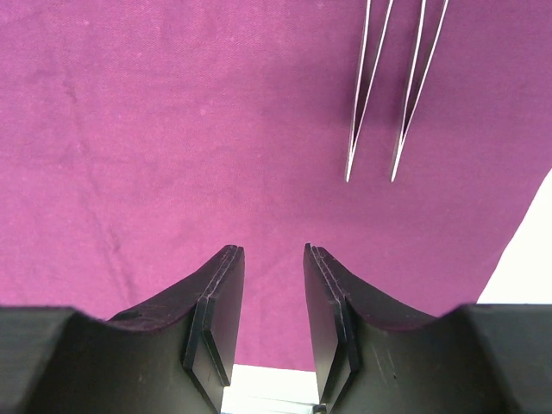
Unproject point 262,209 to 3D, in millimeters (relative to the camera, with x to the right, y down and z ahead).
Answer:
(-8, 2, 242)

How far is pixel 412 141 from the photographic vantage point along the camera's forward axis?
8.10 inches

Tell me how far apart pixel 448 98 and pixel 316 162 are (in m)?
0.08

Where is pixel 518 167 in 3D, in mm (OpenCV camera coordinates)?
(153, -24, 210)

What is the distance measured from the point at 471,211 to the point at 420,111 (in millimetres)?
85

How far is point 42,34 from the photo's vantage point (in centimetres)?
18.7

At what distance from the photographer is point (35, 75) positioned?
0.20m

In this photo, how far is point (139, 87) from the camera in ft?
0.66

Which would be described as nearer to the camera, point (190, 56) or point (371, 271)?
point (190, 56)

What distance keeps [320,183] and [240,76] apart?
0.08 m

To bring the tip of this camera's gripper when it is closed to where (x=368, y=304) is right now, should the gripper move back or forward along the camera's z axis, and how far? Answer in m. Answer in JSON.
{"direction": "back", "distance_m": 0.069}

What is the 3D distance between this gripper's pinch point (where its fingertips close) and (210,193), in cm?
10.1

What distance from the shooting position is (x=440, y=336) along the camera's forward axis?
0.121 feet

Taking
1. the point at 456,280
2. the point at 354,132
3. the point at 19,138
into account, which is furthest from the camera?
the point at 456,280

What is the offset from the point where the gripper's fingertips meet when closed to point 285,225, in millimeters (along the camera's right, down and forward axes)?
(11, -4, 99)

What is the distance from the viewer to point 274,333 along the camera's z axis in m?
0.32

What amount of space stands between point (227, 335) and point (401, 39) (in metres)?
0.17

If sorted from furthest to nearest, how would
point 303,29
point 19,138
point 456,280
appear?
point 456,280
point 19,138
point 303,29

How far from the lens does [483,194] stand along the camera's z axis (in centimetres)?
22.2

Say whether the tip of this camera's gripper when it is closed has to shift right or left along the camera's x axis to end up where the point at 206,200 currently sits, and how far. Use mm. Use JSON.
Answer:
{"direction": "left", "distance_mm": 45}

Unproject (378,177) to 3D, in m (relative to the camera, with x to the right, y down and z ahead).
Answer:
(0.068, -0.019, 0.221)

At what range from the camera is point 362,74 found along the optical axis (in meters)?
0.19

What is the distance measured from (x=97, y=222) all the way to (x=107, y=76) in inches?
4.58

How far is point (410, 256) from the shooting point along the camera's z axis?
25.7 cm

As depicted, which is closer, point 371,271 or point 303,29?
point 303,29

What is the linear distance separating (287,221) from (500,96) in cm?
14.9

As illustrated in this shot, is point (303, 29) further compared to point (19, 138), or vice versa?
point (19, 138)
